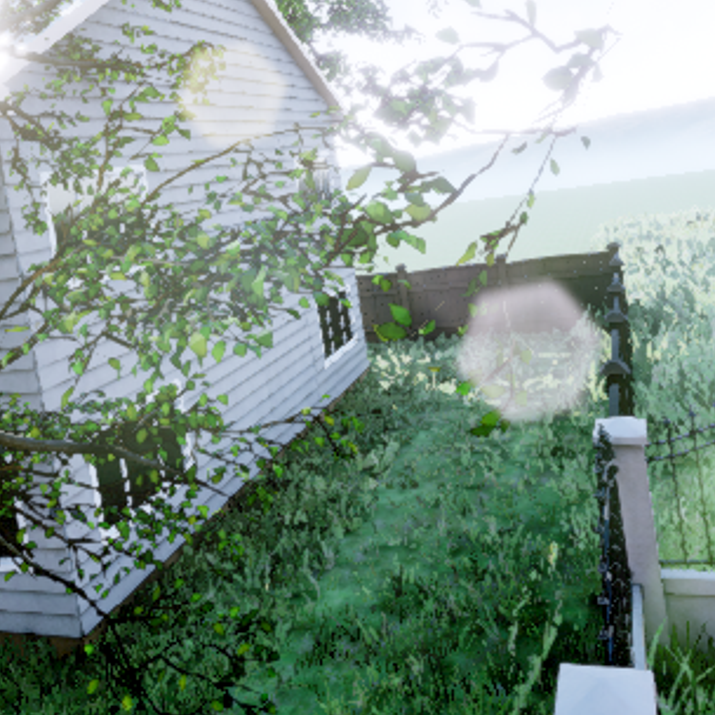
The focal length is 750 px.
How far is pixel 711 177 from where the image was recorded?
61549 mm

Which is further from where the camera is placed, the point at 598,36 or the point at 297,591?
the point at 297,591

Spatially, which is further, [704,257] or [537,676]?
[704,257]

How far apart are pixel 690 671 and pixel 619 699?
133 inches

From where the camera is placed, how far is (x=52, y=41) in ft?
26.3

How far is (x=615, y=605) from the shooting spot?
196 inches

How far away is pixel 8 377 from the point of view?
8469mm

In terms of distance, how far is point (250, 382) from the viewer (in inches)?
501

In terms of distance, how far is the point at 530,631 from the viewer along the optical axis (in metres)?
8.30

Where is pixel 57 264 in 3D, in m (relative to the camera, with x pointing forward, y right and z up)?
(3.49, -1.40, 0.46)

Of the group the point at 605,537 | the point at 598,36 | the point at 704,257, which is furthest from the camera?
the point at 704,257

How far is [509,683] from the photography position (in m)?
7.64

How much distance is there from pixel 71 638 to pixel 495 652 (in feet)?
15.2

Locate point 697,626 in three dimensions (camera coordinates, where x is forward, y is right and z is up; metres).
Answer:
(7.06, 2.92, -2.19)

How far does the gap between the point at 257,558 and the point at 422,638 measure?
3031 mm

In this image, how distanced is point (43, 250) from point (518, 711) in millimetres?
6517

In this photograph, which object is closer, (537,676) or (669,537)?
(537,676)

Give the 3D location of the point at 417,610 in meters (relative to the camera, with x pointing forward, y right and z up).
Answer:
(8.80, 0.65, -2.57)

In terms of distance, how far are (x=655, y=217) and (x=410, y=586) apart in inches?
1274

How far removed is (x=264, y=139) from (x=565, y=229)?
3208cm

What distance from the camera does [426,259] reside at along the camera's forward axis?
127 feet

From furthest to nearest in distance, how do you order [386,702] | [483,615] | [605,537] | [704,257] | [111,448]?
[704,257] > [483,615] > [386,702] > [605,537] > [111,448]

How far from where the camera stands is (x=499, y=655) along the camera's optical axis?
793cm
